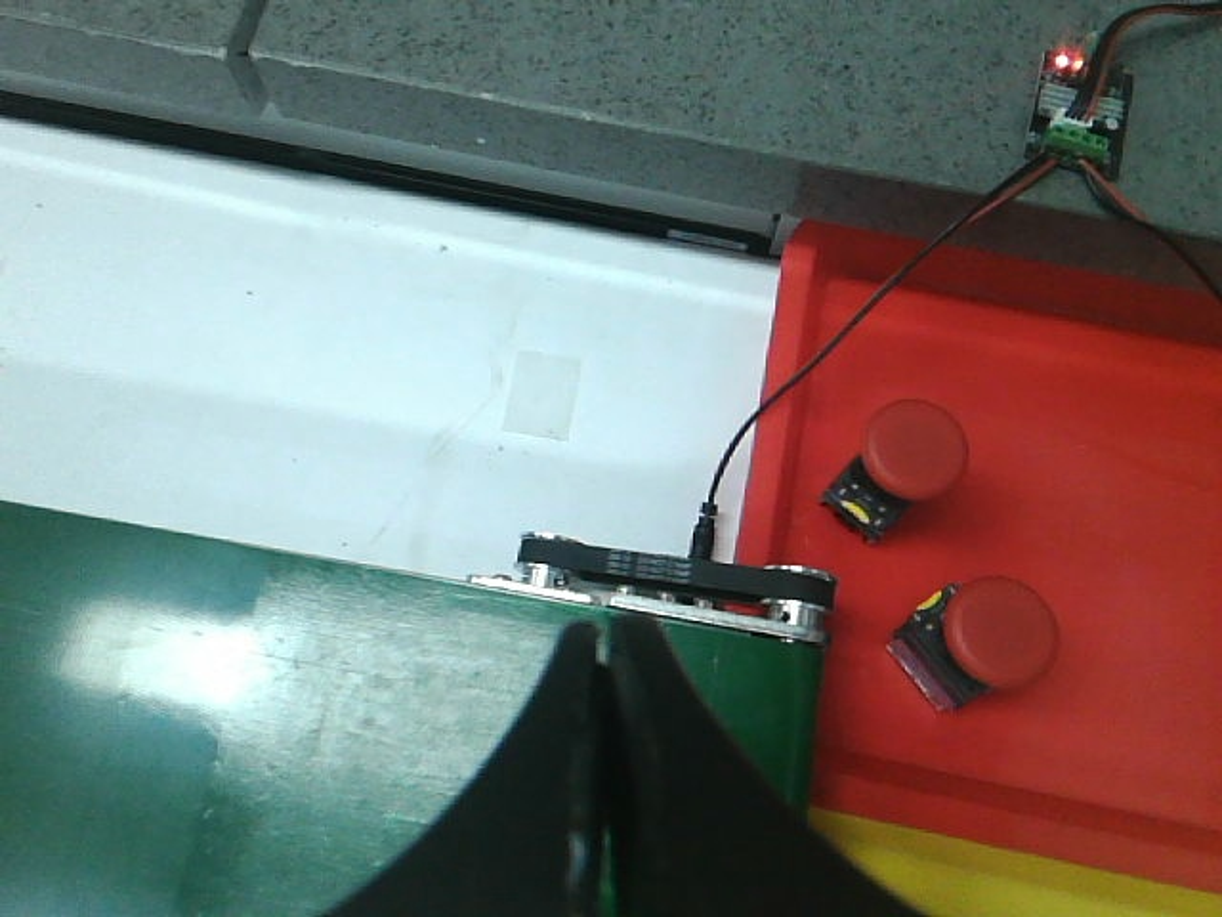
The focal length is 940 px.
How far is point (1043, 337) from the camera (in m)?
0.435
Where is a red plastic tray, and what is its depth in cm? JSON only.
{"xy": [1079, 381], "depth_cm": 42.9}
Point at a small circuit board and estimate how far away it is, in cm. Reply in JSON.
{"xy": [1093, 138], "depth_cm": 34.8}
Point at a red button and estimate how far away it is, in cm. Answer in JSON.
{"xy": [999, 625], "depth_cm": 31.7}
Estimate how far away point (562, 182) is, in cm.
43.4
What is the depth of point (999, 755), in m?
0.374
